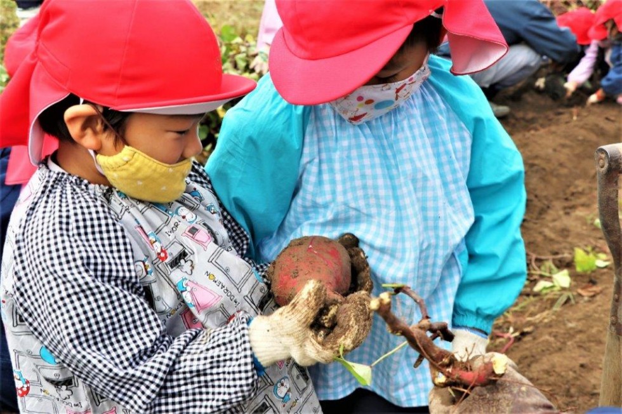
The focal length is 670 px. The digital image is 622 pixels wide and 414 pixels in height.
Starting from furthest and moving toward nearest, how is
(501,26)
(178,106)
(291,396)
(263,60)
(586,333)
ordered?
(501,26) > (263,60) > (586,333) > (291,396) > (178,106)

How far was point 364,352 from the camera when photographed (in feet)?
6.61

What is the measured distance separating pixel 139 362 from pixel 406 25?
3.18 feet

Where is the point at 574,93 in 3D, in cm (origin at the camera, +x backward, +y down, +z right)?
(-570, -97, 225)

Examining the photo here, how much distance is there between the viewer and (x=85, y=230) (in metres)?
1.45

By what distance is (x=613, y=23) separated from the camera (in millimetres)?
5562

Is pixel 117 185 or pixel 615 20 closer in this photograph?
pixel 117 185

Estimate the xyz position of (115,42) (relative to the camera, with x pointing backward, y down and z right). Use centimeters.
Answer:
(-140, -34, -41)

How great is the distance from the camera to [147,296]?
5.16 feet

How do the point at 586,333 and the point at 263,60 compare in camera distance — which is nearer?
the point at 586,333

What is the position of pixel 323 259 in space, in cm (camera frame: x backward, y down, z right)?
(-172, 13, 3)

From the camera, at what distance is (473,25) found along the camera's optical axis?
1.63 meters

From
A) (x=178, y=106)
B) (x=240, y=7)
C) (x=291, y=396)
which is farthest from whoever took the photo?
(x=240, y=7)

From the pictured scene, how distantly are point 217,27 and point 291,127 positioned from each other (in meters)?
3.37

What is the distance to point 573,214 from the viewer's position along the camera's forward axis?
426 cm

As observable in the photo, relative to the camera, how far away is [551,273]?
3.82m

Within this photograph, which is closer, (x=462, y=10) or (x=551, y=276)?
(x=462, y=10)

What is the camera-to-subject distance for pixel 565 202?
4375 mm

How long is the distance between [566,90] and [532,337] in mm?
3019

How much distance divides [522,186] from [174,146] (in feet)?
3.67

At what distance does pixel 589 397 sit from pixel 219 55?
2.30 meters

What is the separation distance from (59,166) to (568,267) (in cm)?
313

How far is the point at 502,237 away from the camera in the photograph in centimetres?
202
